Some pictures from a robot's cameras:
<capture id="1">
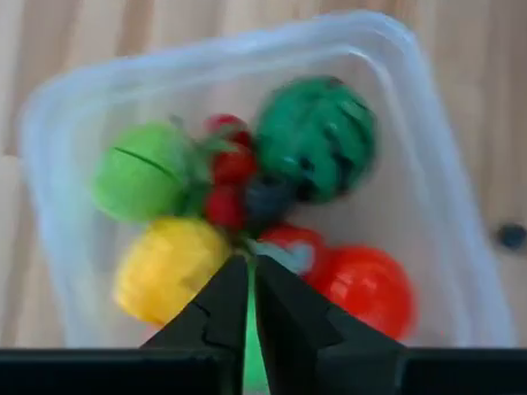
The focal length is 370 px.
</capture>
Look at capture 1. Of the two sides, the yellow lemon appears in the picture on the left.
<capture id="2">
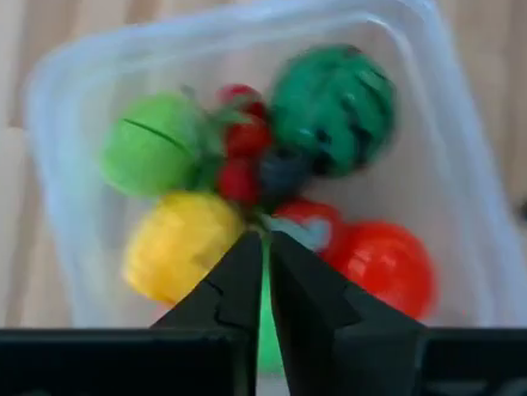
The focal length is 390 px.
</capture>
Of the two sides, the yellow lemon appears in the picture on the left.
